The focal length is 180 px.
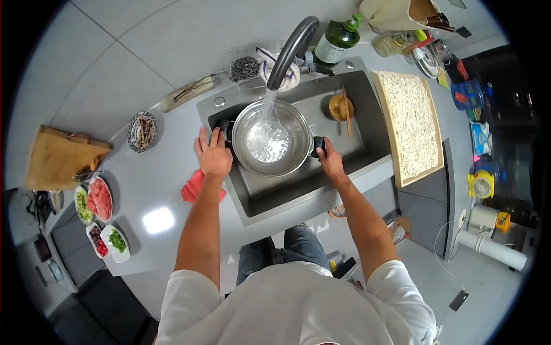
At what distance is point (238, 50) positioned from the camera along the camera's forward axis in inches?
15.69

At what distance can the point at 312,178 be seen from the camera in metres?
0.743

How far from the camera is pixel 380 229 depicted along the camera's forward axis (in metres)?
0.343

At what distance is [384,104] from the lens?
21.43 inches

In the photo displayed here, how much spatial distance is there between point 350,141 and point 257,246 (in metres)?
0.621

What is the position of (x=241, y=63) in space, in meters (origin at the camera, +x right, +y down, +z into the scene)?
(-0.086, -0.286, 0.389)

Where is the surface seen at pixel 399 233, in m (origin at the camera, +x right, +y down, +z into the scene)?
(1.134, 0.535, 1.242)

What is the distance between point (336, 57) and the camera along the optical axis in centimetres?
44.9

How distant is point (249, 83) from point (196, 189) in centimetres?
38.5

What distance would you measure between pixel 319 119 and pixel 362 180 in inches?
13.54

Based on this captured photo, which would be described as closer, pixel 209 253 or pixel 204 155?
pixel 209 253

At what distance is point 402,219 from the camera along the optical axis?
1320 mm

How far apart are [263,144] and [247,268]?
0.506m

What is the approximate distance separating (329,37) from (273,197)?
2.099 ft

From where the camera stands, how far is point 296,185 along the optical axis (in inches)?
29.55

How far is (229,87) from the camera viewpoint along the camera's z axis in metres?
0.525

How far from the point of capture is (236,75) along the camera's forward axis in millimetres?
381

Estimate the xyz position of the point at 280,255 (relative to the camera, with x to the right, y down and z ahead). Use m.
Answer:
(0.024, 0.307, 0.618)

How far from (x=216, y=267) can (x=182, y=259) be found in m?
0.066
